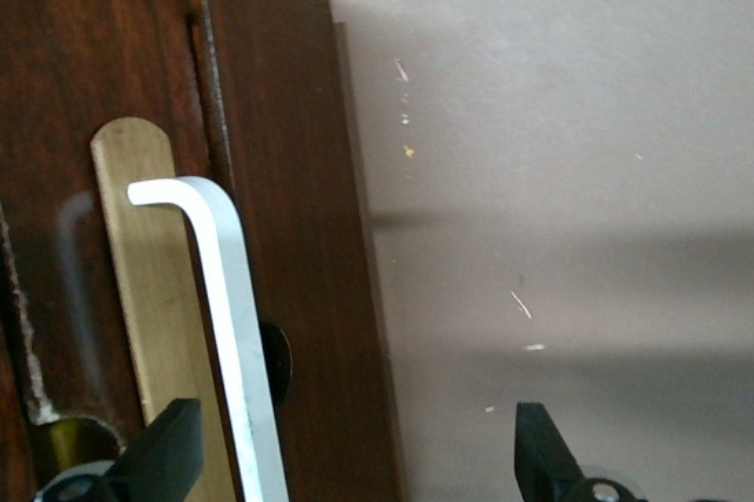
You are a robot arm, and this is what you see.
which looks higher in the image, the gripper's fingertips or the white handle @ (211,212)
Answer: The white handle @ (211,212)
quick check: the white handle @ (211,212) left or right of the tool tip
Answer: Left
